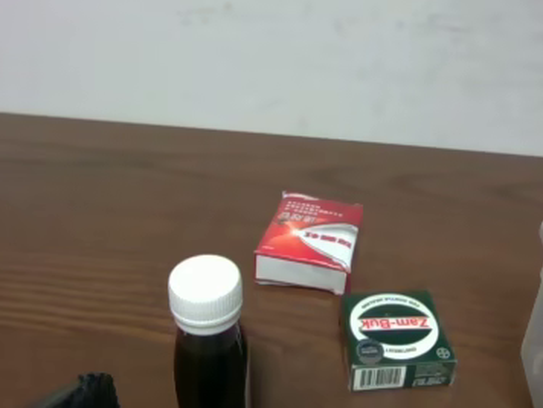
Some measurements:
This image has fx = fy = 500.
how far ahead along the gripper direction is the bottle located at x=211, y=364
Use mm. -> Estimated 89 millimeters.
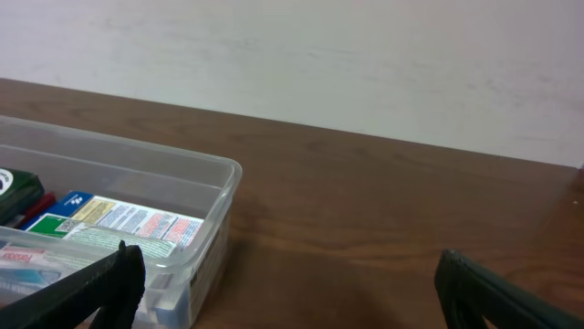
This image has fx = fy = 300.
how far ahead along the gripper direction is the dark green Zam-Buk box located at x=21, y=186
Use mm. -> Estimated 156 millimeters.
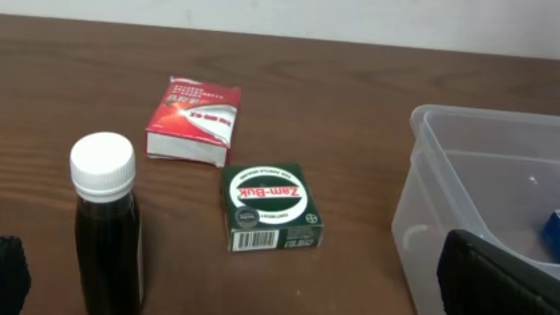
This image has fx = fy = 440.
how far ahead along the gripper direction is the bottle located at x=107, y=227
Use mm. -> Estimated 89 millimeters.
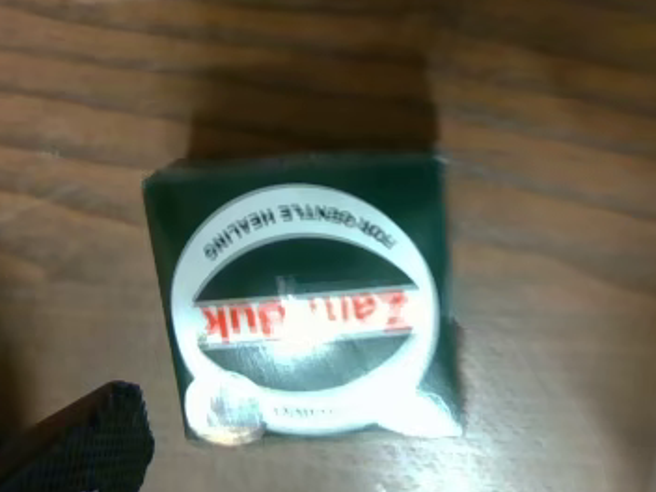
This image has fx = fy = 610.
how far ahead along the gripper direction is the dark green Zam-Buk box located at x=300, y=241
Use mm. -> Estimated 37 millimeters.
